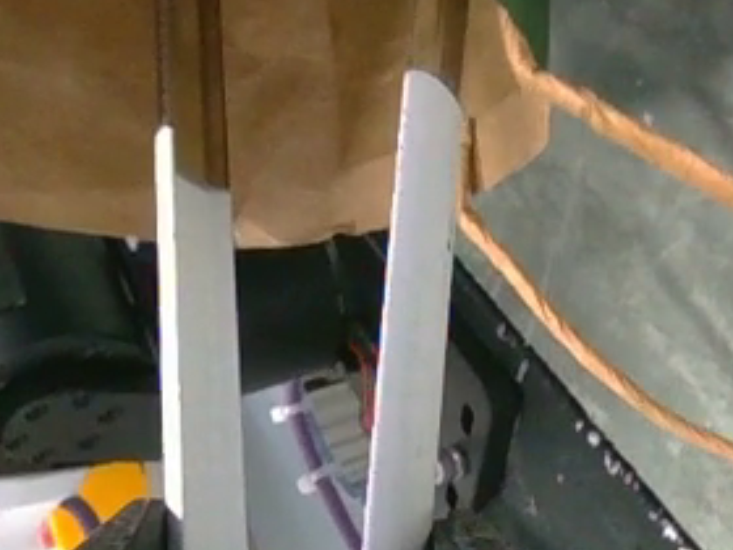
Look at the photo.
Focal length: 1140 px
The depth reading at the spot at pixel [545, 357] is 30 centimetres.
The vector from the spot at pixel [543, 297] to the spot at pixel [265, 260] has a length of 10 centimetres.
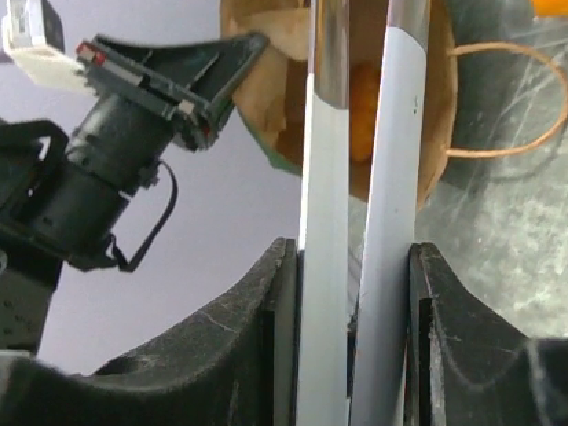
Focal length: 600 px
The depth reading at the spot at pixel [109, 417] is 5 centimetres.
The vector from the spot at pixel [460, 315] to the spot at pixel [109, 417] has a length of 6 centimetres.
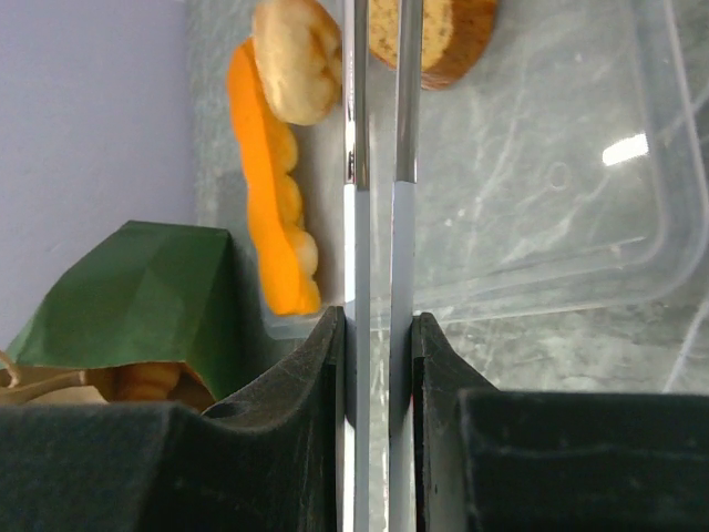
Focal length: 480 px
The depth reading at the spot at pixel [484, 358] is 23 centimetres.
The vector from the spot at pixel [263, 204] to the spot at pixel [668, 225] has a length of 29 centimetres.
